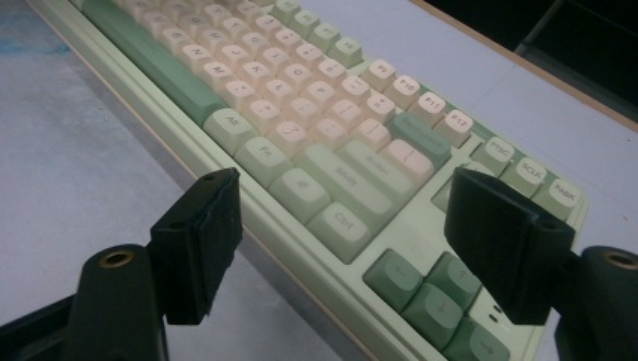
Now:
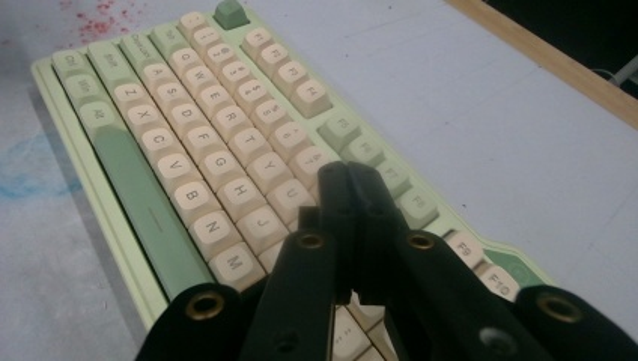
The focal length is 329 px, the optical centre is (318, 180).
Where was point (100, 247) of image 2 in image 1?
[93, 86]
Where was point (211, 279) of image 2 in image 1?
[200, 80]
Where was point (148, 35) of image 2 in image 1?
out of view
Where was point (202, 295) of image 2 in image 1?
on the gripper
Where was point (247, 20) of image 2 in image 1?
out of view
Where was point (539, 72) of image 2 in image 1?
[433, 17]
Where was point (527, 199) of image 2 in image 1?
[430, 82]
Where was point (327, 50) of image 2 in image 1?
out of view
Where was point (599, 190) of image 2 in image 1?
[479, 81]
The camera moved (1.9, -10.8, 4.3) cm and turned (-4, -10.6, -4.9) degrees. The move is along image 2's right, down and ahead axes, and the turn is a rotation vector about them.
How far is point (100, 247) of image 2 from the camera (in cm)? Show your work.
In image 1: (93, 86)
Lens distortion: small
Without the rotation = (93, 86) rotated by (4, 10.6, 4.9) degrees = (178, 56)
Shift in y = 56 - 247 = -191 px
Pixels from centre = 56 - 180 = -124 px
Depth = (focal length * move down - pixels from centre * move ahead) / shift = (329 * (-10.8) - (-124) * 4.3) / (-191) = (-3553.2 - (-533.2)) / (-191) = -3020 / (-191) = 15.8 cm
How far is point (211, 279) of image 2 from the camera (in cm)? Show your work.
In image 1: (200, 80)
Lens distortion: small
Without the rotation = (200, 80) rotated by (4, 10.6, 4.9) degrees = (273, 52)
Shift in y = 52 - 279 = -227 px
Pixels from centre = 52 - 180 = -128 px
Depth = (focal length * move down - pixels from centre * move ahead) / shift = (329 * (-10.8) - (-128) * 4.3) / (-227) = (-3553.2 - (-550.4)) / (-227) = -3002.8 / (-227) = 13.2 cm
